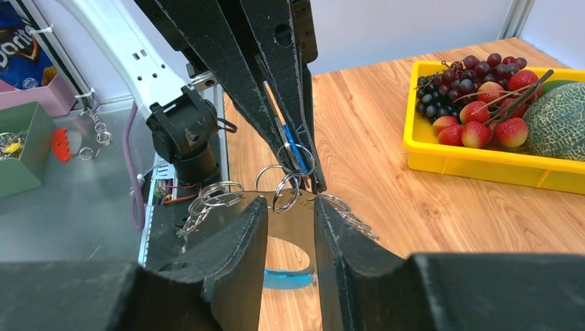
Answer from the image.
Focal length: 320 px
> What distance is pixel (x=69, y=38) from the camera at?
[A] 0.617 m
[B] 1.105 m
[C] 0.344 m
[A] 0.617 m
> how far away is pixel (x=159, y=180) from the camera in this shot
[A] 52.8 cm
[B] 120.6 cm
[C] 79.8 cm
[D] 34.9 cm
[A] 52.8 cm
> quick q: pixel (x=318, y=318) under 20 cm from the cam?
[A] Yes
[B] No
[B] No
